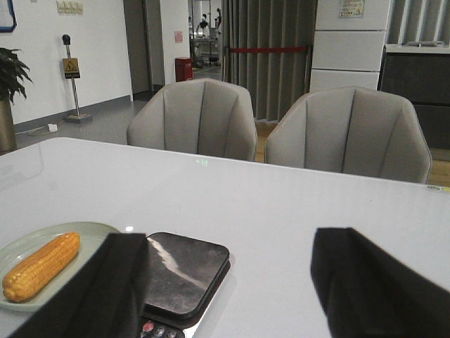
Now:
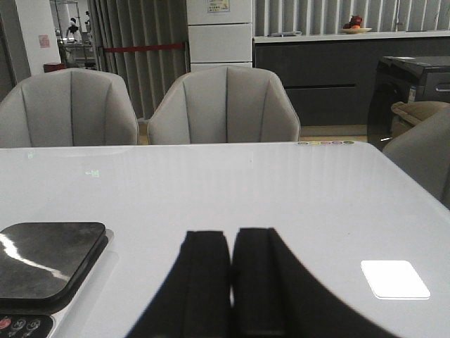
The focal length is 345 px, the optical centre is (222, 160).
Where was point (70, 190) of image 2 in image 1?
[197, 201]
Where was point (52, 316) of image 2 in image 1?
[184, 331]
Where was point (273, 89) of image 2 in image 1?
[404, 118]
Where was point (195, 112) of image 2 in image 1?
[314, 131]
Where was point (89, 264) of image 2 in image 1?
[215, 286]
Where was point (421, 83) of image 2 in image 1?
out of view
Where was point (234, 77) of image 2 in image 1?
[361, 100]
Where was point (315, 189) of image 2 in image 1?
[444, 250]
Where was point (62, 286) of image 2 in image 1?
[194, 305]
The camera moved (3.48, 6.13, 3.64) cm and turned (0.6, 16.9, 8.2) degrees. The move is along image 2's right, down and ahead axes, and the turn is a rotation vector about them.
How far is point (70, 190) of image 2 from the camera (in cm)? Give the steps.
Same point in image 1: (197, 201)
Lens distortion: small
Without the rotation = (197, 201) rotated by (-0.6, -16.9, -8.2) degrees = (97, 219)
Parallax in y = 219 - 190 = 29 px
Pixels from centre = 219 - 160 = 59 px
Depth = (focal length · move down - pixels from centre · move ahead) / parallax = (345 · 6.13 - 59 · 3.64) / 29 = (2114.85 - 214.76) / 29 = 1900.09 / 29 = 65.5 cm
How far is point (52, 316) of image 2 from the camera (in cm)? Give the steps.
Same point in image 1: (184, 331)
Lens distortion: small
Without the rotation = (184, 331) rotated by (-0.6, -16.9, -8.2) degrees = (102, 359)
Parallax in x = 102 - 52 = 50 px
Pixels from centre = 102 - 222 = -120 px
Depth = (focal length · move right - pixels from centre · move ahead) / parallax = (345 · 3.48 - (-120) · 3.64) / 50 = (1200.6 - (-436.8)) / 50 = 1637.4 / 50 = 32.7 cm
